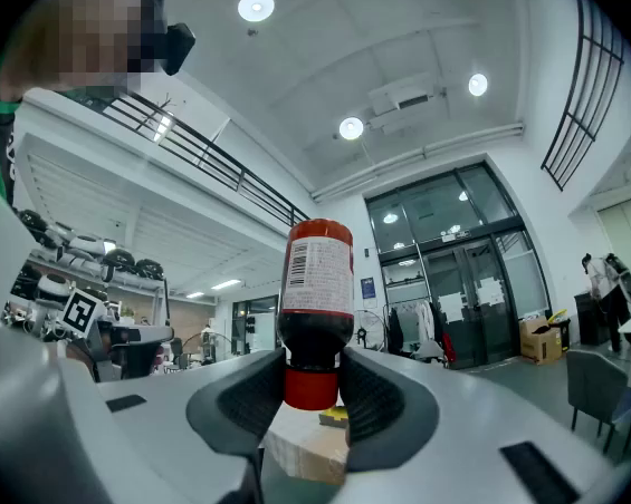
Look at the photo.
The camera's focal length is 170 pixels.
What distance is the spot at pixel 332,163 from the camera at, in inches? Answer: 206.1
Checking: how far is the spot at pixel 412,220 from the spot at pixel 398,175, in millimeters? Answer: 1314
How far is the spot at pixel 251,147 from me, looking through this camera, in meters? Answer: 3.362
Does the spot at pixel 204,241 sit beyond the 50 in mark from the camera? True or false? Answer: true
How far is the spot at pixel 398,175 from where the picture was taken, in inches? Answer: 166.7
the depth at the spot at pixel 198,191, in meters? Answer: 1.731
